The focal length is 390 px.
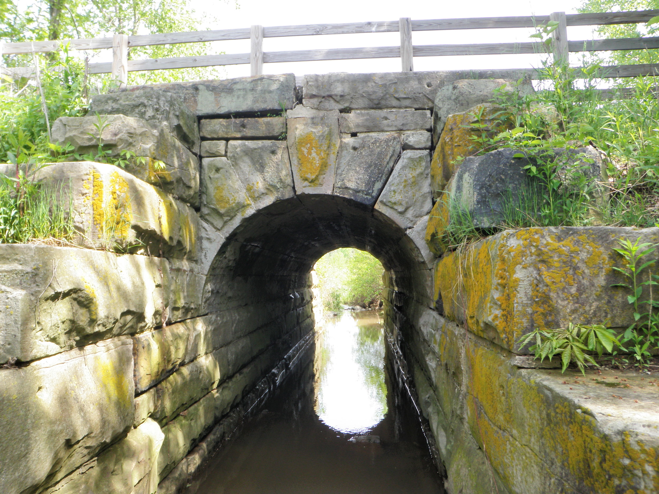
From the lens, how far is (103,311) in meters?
2.09

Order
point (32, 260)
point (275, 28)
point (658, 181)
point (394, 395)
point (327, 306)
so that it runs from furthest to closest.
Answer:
1. point (327, 306)
2. point (394, 395)
3. point (275, 28)
4. point (658, 181)
5. point (32, 260)

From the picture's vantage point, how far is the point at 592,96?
9.48 ft

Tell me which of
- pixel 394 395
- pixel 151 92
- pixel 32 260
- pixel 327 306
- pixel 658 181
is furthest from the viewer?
pixel 327 306

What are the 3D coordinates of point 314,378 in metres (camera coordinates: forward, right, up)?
(6.60, -0.26, -2.20)

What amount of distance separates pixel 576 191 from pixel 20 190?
3.06 m

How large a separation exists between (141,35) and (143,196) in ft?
7.53

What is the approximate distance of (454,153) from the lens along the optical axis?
113 inches

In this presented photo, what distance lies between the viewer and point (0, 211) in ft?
6.65

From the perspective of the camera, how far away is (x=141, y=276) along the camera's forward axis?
102 inches

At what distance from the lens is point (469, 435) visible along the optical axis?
2.34 metres

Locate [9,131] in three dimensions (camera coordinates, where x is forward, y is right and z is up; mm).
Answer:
(3018, -2447, 882)

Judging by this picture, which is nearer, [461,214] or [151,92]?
[461,214]

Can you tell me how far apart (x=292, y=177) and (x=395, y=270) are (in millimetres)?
4405

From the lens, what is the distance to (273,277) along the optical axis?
680 centimetres

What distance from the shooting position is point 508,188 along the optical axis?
2.32 meters

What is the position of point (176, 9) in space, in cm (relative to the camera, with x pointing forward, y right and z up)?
(1512, -587, 910)

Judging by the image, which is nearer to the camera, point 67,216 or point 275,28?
point 67,216

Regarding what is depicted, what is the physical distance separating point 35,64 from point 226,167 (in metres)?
1.58

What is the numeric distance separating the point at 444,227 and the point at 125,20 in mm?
15996

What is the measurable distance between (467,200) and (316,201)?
196 cm

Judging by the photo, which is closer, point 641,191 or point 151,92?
point 641,191

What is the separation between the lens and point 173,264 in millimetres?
3162
